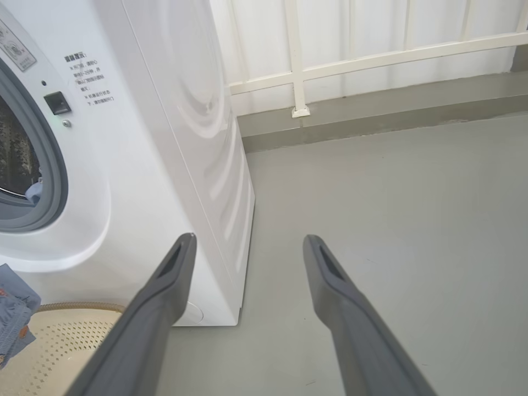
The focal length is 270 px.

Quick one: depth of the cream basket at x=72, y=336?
48.1 centimetres.
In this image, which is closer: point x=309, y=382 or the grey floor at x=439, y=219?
Point x=309, y=382.
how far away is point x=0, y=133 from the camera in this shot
46.9 centimetres.
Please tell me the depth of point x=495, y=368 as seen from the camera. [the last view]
37.7 centimetres.
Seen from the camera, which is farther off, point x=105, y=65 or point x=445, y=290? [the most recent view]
Point x=445, y=290.
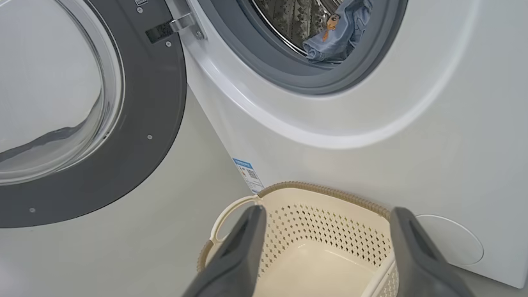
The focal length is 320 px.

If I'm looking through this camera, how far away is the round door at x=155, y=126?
52.7 centimetres.
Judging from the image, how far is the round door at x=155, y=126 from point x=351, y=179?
31.7 centimetres.
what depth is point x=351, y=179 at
44.4 centimetres.
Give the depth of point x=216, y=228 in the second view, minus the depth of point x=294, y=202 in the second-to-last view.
-26.2 centimetres.
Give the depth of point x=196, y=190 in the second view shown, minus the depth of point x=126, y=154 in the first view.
61.4 centimetres.
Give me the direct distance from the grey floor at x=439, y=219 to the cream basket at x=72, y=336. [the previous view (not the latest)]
79.9 centimetres.
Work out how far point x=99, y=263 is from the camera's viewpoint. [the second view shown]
78.5 centimetres.
